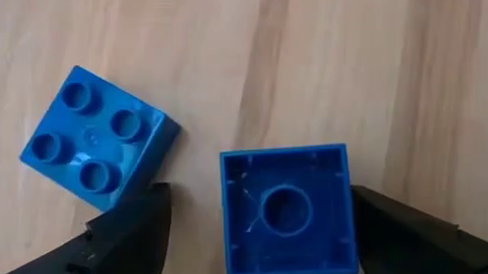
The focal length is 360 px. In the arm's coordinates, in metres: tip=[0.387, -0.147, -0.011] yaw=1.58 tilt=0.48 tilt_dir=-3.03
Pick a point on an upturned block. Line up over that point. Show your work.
Upturned block: pixel (288, 212)
Going straight down, the gripper lands at: (259, 206)
Gap right in the picture ≈ 0.007 m
Gap up in the picture ≈ 0.000 m
Picture right, in the arm's axes = (cos(yaw), sin(yaw)) = (cos(1.58), sin(1.58)) = (-0.009, 1.000)
Picture up, in the arm's axes = (-sin(yaw), cos(yaw)) = (-1.000, -0.009)
Move = gap right × picture right + gap up × picture up = 0.007 × (-0.009, 1.000) + 0.000 × (-1.000, -0.009) = (0.000, 0.007) m
Goal = tip + move = (0.387, -0.147) + (0.000, 0.007) = (0.387, -0.140) m
Length of the move = √(0.000² + 0.007²) = 0.007 m
Lined up to begin with (within 0.02 m)? 0.007 < 0.02, so yes
